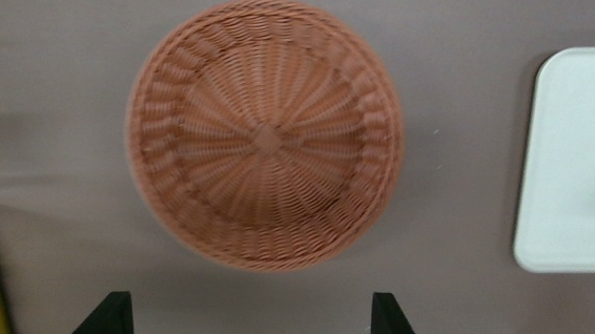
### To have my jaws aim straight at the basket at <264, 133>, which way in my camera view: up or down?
Up

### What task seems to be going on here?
The gripper seems to be over a table with a wicker basket, perhaps to pick up or place something, but the exact task isn't clear.

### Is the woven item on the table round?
Yes, the woven item is round.

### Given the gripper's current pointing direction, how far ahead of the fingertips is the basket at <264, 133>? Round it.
32 cm

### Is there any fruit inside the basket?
No, it's empty.

